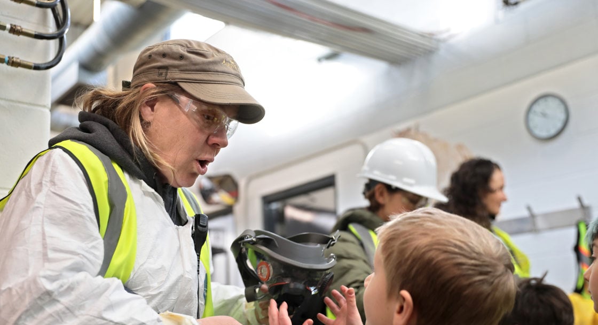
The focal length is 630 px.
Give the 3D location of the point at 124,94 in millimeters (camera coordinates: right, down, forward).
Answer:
(-453, -176, 1619)

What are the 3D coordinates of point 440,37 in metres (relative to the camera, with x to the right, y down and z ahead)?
(1.25, -1.10, 5.50)

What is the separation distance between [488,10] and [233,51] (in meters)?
2.09

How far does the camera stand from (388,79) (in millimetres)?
5977

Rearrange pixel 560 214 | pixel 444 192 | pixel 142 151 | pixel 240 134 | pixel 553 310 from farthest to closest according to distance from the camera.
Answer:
pixel 240 134 > pixel 560 214 > pixel 444 192 > pixel 553 310 > pixel 142 151

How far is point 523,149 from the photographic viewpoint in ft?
15.6

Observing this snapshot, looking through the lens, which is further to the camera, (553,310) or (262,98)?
(262,98)

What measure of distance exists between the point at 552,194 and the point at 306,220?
391 centimetres

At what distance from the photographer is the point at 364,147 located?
6.17 metres

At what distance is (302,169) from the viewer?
7.07 metres

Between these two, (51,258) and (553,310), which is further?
(553,310)

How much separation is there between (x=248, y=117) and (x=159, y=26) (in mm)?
3180

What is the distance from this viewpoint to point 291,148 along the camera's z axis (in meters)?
7.18

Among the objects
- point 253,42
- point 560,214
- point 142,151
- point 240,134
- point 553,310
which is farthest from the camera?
point 240,134

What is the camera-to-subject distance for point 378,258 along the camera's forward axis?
4.74 feet

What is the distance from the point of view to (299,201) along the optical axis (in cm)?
788

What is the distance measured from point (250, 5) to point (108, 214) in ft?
11.0

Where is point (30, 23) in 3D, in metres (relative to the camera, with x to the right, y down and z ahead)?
(-0.93, -0.48, 2.18)

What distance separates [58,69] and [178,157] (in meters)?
5.08

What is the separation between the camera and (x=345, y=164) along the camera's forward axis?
21.2 ft

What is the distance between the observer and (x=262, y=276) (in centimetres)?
160

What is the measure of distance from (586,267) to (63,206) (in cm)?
336

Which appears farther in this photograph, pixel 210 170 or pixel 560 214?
pixel 210 170
